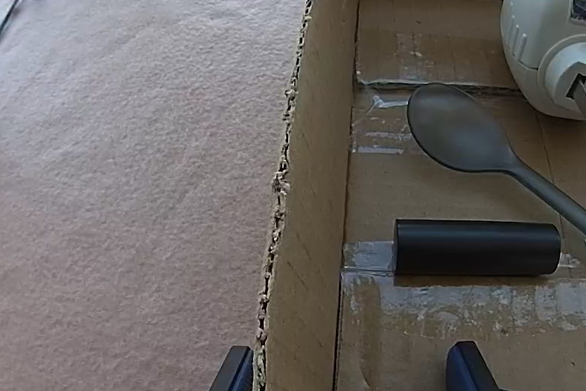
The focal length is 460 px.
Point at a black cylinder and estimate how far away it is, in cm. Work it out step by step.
Location: (474, 249)
Opposite edges: (476, 276), (477, 221)
Size in the image = √((477 − 476)² + (276 − 221)²) = 55 px
Physical size ≈ 1.7 cm
Distance from the camera = focal length × physical size / size in the image = 460 × 1.7 / 55 = 14.2 cm
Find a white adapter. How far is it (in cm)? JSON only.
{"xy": [572, 37], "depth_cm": 13.7}
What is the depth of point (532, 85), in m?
0.156
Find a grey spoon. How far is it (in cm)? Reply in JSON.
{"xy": [511, 165], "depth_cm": 16.2}
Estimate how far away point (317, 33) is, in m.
0.121
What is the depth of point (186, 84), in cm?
19.4
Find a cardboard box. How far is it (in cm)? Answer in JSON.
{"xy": [296, 187], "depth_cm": 9.7}
